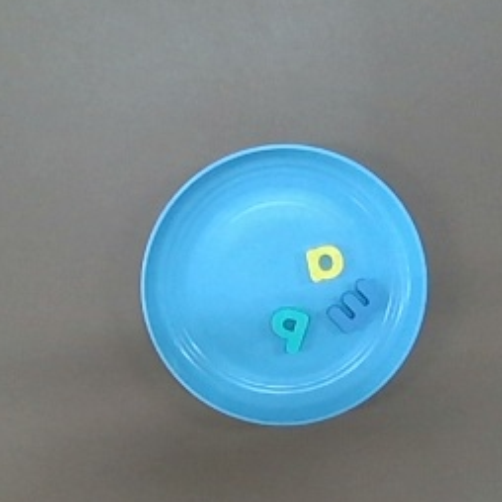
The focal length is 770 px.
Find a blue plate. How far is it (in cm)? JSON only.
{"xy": [283, 267], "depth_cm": 54.1}
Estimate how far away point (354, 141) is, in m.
0.530
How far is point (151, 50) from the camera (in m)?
0.518
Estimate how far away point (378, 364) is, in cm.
54.2
